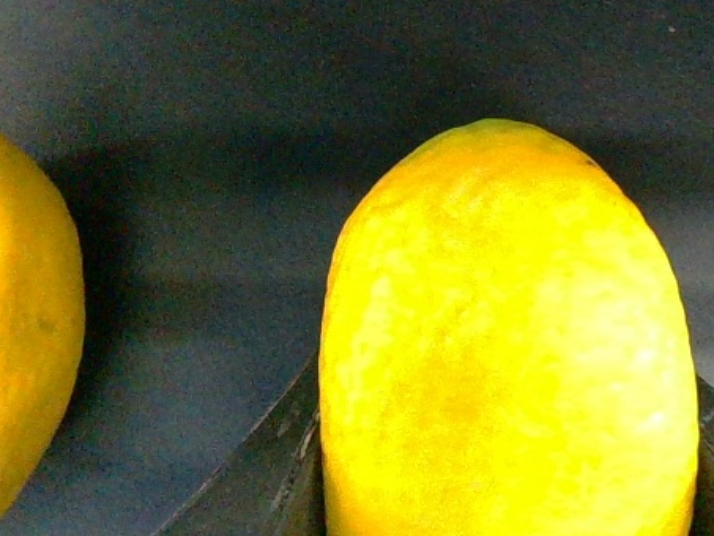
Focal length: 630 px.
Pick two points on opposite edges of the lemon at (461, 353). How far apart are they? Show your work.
Actual size ~ 4.3 cm
Edge pixels: (320, 353), (689, 353)
Size in pixels = 689 - 320 = 369 px
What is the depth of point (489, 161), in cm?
7.3
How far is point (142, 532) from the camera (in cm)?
12.6
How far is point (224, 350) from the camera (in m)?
0.126
